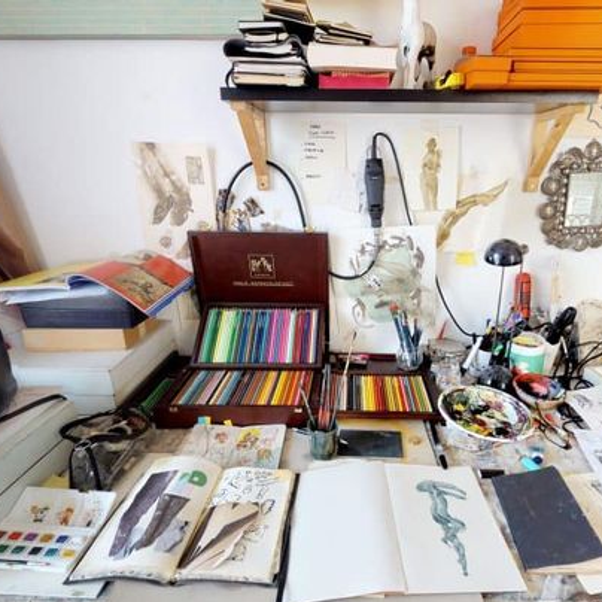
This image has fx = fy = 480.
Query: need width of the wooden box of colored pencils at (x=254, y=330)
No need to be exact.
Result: 323 mm
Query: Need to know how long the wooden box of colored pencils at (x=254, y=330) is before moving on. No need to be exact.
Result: 488 mm
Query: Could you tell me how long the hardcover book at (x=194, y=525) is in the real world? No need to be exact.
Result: 356 mm
